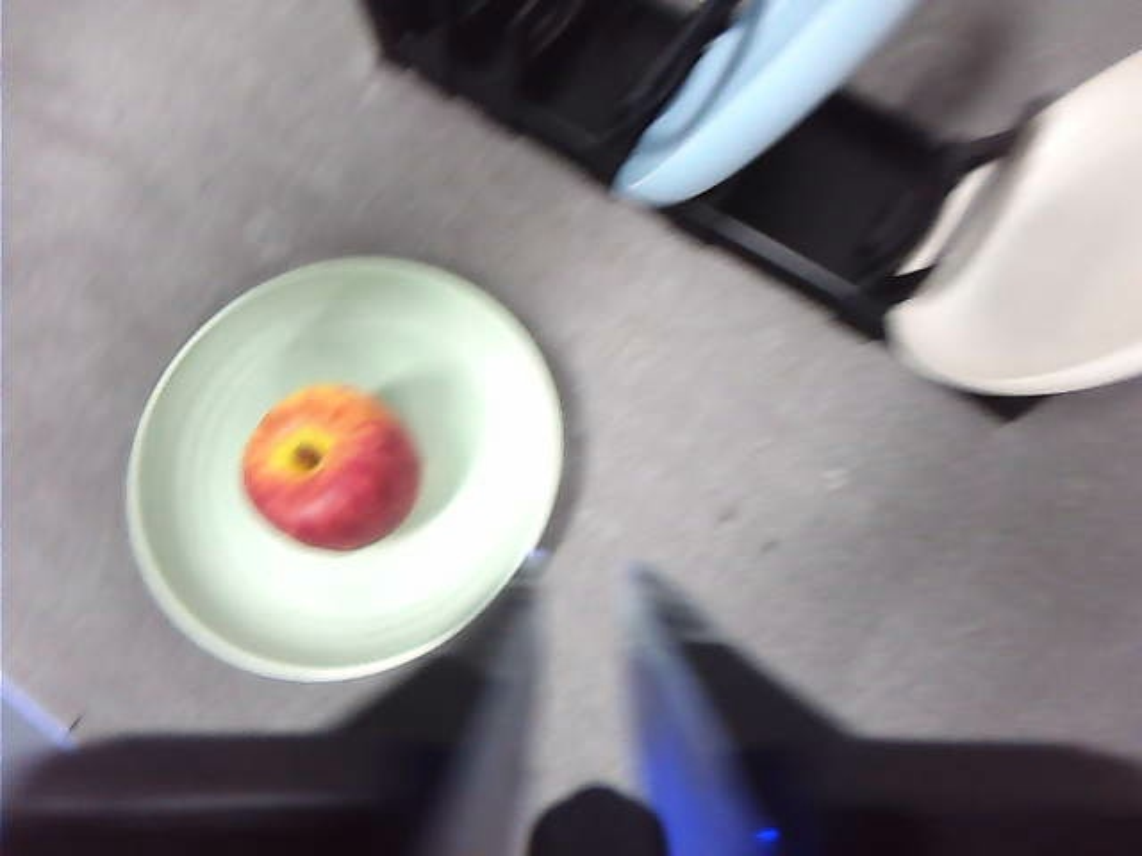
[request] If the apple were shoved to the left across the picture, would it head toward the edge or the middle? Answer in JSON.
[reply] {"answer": "the edge"}
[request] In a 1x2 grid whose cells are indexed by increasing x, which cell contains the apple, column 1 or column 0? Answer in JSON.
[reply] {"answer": "column 0"}
